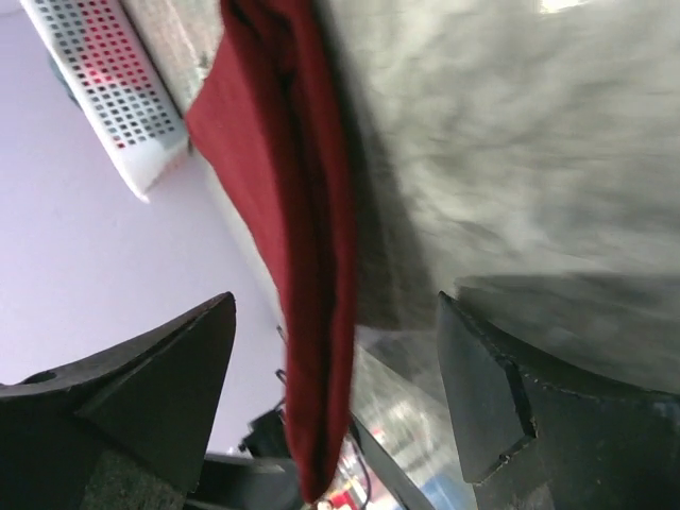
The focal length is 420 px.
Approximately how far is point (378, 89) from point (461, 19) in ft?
0.14

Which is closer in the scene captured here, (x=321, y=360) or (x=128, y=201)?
(x=321, y=360)

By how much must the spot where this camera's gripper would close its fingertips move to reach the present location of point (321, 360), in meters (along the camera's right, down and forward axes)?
(-0.006, 0.024, 0.017)

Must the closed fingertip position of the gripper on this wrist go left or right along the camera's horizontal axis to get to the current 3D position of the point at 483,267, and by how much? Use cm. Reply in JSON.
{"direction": "right", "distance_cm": 4.6}

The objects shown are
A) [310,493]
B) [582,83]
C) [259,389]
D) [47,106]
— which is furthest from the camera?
[259,389]

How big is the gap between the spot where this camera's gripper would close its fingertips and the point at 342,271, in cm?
1.5

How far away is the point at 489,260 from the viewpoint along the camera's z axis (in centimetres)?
12.2

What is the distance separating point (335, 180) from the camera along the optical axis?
0.15 metres

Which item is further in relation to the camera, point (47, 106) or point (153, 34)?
point (47, 106)

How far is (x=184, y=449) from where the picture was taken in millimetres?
105

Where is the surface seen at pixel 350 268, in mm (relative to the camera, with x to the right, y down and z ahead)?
(1, 6, 160)

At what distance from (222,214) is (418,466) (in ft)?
1.95

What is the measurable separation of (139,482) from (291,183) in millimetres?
99

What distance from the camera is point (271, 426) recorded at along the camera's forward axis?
24.14 inches

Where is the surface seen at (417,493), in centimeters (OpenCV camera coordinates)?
(6.8, 24.0, 41.3)

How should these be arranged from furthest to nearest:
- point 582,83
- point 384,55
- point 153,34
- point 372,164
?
1. point 153,34
2. point 372,164
3. point 384,55
4. point 582,83

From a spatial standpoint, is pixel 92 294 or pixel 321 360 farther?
pixel 92 294

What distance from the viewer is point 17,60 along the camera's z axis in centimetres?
68.9

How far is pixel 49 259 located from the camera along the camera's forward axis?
0.74 m

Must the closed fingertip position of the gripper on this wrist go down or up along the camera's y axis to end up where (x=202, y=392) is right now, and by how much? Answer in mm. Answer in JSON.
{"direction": "down", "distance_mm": 21}

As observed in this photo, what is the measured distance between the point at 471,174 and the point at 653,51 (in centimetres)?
5.1

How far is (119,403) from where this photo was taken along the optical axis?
76mm

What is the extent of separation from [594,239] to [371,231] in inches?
4.35

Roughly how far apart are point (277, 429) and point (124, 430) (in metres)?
0.58

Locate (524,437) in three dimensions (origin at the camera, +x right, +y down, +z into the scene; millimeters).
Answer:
(31, 33, 74)

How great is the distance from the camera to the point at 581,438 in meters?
0.06

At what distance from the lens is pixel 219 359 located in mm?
133
